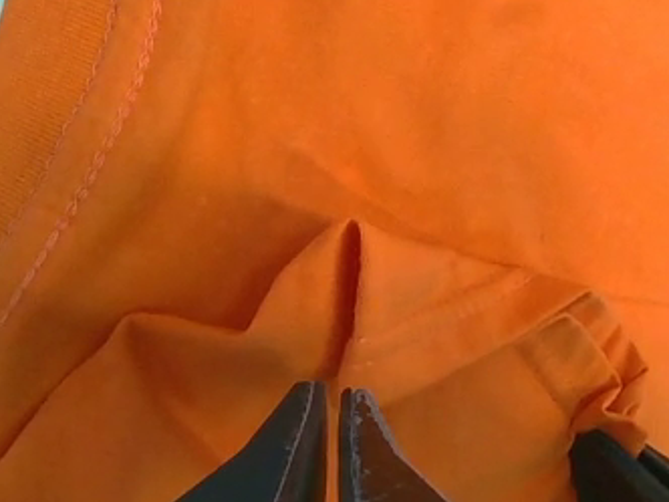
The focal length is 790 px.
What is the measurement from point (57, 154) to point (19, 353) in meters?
0.042

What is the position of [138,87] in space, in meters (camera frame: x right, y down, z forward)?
(-0.039, -0.033, 0.161)

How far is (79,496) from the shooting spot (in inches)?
6.80

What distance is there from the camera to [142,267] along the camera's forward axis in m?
0.175

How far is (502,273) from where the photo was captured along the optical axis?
21.2cm

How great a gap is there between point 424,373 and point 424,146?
0.190 ft

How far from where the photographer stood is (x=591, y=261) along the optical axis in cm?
23.2

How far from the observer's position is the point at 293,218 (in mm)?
187

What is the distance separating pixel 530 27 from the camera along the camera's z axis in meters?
0.206

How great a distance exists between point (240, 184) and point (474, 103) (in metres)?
0.066

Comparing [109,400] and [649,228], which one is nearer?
[109,400]

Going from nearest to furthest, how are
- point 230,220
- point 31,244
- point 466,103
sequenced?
1. point 31,244
2. point 230,220
3. point 466,103

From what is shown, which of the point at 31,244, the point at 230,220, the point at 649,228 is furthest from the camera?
the point at 649,228

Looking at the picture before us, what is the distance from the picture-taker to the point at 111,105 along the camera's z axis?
16.0 centimetres

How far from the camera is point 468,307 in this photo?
0.203 m

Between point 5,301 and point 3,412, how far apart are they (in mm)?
26

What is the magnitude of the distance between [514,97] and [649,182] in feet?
0.194

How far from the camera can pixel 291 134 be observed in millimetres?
183

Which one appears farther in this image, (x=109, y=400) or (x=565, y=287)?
(x=565, y=287)

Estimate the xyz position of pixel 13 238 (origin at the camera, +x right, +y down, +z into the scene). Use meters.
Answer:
(-0.063, -0.002, 0.157)

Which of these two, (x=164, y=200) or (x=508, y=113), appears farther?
(x=508, y=113)

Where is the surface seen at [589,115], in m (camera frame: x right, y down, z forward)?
(0.073, -0.039, 0.222)

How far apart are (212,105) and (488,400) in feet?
0.369
